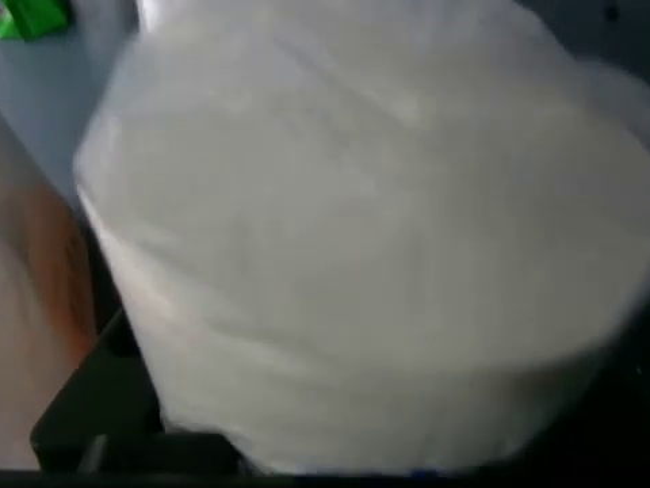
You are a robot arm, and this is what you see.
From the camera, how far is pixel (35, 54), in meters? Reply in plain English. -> The z-distance from the camera to pixel (35, 54) is 0.328 meters.
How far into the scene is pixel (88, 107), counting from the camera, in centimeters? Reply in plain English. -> The camera sees pixel (88, 107) at a depth of 29.9 centimeters.
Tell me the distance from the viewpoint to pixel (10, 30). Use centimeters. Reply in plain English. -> The depth of pixel (10, 30) is 33.8 centimeters.
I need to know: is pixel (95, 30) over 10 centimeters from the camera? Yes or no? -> yes
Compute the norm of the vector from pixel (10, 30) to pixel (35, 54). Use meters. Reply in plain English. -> Straight-line distance, pixel (10, 30) to pixel (35, 54): 0.040 meters.
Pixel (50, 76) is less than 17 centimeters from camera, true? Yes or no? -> no
